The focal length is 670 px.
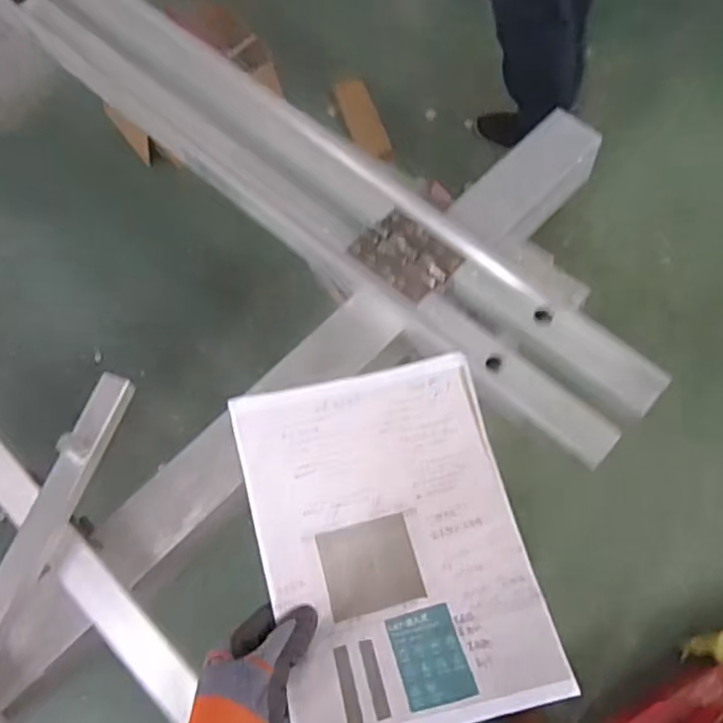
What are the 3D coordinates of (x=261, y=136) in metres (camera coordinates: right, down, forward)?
(-0.173, -0.386, 1.213)

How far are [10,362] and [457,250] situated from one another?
3.648ft

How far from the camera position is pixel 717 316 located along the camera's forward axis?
1.684m

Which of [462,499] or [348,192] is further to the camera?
[348,192]

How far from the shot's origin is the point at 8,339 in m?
1.581

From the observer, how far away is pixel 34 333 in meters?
1.589

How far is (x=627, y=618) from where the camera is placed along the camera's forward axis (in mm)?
1298

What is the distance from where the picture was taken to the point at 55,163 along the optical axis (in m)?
1.682

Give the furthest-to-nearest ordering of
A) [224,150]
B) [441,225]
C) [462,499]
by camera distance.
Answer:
[224,150] > [441,225] > [462,499]

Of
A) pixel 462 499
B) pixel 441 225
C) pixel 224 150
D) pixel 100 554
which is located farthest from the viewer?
pixel 224 150

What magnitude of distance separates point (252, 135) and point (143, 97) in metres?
0.211

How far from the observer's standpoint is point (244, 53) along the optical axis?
6.175 ft

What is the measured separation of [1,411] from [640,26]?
2.094 meters

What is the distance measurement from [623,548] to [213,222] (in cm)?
120.2

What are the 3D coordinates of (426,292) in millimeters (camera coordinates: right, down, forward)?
(99, -102, 1020)

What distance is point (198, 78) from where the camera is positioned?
4.210 ft

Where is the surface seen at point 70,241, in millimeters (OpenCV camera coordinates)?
(-653, -264, 1567)

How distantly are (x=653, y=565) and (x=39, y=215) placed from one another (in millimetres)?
1588

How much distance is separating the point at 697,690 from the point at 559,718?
0.263 meters

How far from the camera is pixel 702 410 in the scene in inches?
60.18

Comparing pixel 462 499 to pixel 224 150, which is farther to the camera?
pixel 224 150

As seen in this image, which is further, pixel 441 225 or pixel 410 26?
pixel 410 26

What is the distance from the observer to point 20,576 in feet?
2.740
